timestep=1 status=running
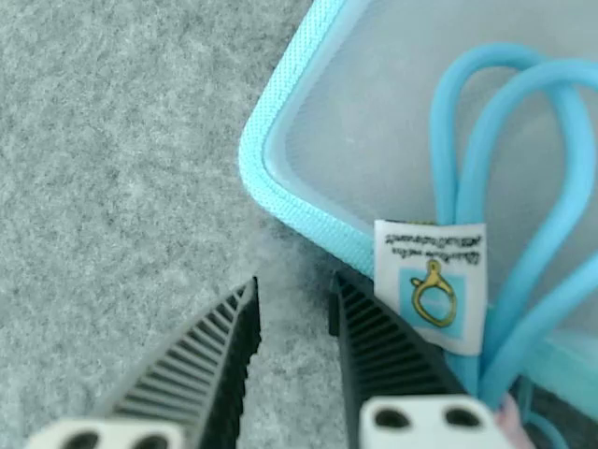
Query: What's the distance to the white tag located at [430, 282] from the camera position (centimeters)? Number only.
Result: 10.2
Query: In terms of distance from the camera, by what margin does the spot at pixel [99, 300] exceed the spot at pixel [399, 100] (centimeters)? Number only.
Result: 3.8
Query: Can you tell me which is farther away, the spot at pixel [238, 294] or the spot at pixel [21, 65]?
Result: spot at pixel [21, 65]
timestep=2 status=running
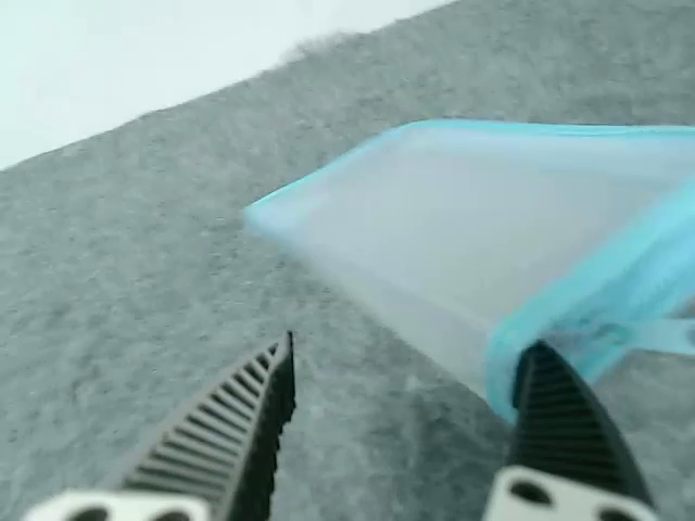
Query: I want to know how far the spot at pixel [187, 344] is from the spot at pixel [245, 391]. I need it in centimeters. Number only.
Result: 18.1
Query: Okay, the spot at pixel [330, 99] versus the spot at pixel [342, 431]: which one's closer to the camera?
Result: spot at pixel [342, 431]
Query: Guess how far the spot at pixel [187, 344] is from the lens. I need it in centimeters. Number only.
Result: 26.9
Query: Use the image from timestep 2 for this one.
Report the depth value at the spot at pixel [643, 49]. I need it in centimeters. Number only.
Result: 31.5
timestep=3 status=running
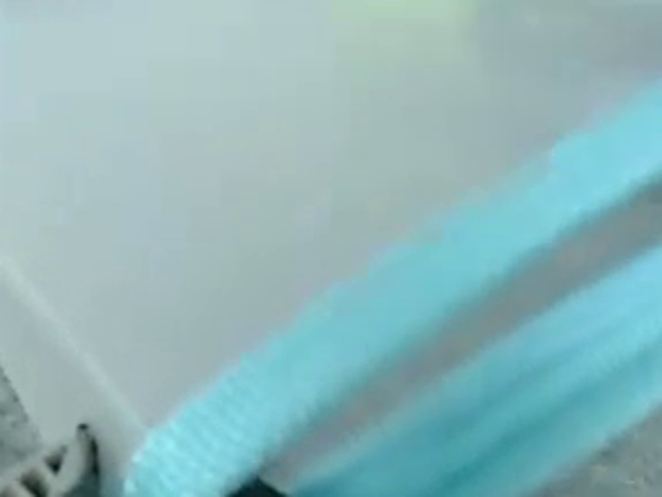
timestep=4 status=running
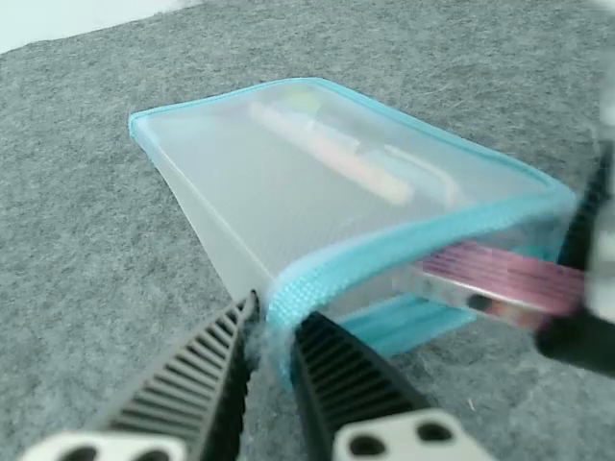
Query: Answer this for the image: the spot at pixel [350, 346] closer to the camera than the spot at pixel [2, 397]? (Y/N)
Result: Y.
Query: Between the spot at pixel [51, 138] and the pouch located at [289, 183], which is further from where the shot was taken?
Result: spot at pixel [51, 138]
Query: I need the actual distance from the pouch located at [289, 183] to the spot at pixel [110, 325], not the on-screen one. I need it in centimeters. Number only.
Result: 11.2
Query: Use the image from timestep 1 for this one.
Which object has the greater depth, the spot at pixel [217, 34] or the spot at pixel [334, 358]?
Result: spot at pixel [217, 34]
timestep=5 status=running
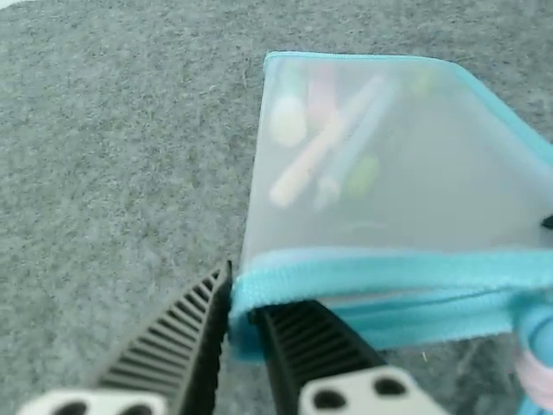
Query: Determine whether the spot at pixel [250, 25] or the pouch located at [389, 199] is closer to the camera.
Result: pouch located at [389, 199]
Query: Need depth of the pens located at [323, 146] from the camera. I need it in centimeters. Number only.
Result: 22.1
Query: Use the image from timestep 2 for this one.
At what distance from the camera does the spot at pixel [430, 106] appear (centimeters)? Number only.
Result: 33.6
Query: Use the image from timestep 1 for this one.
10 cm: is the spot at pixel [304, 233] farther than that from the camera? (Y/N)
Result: Y.
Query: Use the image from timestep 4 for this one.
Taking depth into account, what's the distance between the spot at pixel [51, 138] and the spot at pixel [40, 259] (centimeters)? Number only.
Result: 12.3
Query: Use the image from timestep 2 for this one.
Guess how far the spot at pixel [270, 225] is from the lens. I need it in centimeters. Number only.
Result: 30.6
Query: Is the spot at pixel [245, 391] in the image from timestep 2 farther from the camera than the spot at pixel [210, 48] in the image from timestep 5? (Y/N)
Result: N.
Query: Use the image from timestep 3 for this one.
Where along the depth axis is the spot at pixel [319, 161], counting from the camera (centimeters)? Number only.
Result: 20.9
